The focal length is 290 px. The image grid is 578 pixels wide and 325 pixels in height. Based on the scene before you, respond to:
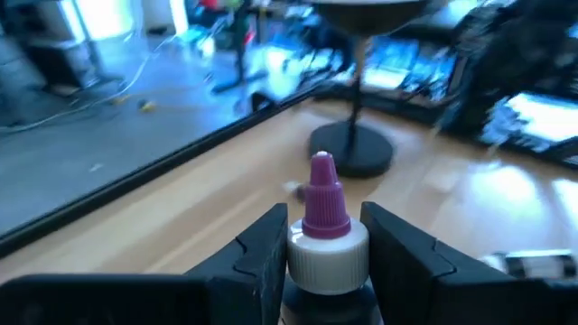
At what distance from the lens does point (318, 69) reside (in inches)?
137.67

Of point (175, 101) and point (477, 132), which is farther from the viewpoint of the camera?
point (175, 101)

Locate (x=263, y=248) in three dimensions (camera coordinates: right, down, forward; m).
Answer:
(-0.007, 0.020, 0.069)

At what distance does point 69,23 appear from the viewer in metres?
3.32

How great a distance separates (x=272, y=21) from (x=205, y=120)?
104.4 cm

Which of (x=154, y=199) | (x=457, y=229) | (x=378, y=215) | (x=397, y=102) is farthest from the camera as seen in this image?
(x=397, y=102)

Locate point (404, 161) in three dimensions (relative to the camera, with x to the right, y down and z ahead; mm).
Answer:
(207, -8, 535)

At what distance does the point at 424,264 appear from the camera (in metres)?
0.06

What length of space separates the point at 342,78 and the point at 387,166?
0.40 metres

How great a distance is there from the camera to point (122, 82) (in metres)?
3.41

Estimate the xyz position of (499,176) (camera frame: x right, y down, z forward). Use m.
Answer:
(0.360, 0.019, 0.499)

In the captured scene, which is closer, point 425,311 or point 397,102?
point 425,311

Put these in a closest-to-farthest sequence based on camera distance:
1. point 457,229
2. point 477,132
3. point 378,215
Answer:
point 378,215, point 457,229, point 477,132

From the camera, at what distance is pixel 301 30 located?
3.23 meters

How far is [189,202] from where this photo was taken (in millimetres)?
439

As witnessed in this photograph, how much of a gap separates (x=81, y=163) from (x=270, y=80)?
82.39 inches

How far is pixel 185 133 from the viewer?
8.130 ft

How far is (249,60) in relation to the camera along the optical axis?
13.430 feet

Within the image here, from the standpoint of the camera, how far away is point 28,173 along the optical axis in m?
2.03

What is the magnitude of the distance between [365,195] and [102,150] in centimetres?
241.5

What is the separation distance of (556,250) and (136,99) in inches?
134.70

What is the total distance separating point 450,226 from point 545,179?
239 mm

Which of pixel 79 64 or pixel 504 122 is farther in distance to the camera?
pixel 79 64
